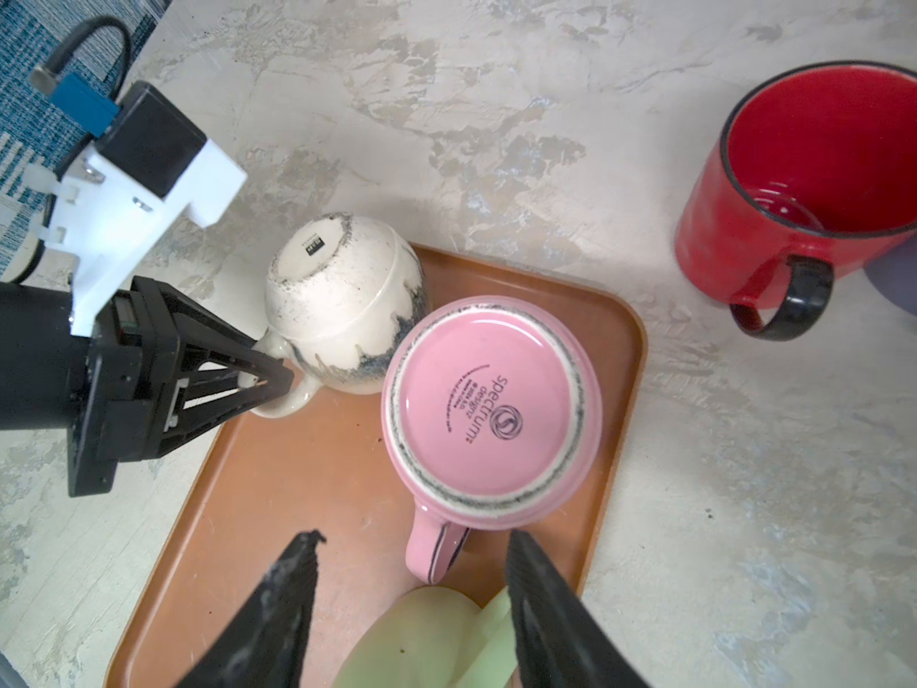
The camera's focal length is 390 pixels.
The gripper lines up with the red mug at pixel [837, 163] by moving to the right.
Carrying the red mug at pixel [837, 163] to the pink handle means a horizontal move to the left in the frame.
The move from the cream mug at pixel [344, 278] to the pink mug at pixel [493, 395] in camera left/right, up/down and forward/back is 6.8 cm to the right, 5.1 cm down and 5.5 cm back.
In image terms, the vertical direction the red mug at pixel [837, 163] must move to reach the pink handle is down.
